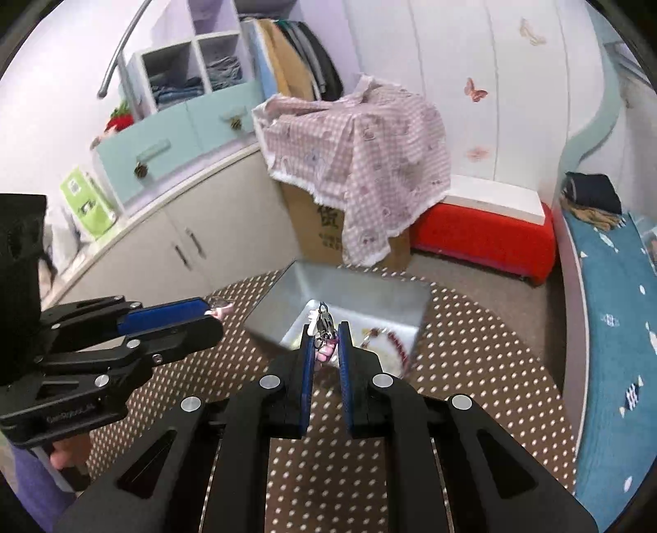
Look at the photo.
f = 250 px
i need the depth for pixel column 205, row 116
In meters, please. approx. 0.766 meters
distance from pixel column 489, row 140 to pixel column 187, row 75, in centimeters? approx. 145.2 centimeters
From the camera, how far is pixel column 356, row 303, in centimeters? approx. 26.4 centimeters
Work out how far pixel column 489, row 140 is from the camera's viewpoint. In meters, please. approx. 0.975 meters
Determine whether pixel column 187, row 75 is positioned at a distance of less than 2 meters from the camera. yes
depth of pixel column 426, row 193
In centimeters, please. approx. 104.0 centimeters
